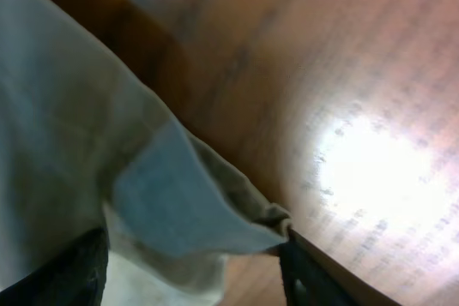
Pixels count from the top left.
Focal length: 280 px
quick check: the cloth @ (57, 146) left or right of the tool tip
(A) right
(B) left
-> (B)
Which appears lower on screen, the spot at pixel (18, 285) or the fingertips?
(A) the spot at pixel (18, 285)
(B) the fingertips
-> (A)
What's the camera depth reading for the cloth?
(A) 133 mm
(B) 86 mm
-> (B)
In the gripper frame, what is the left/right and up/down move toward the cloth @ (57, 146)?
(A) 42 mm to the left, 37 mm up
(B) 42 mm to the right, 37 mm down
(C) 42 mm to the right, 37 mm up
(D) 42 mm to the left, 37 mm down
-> (A)
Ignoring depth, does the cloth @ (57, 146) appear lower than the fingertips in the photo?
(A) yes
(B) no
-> (B)
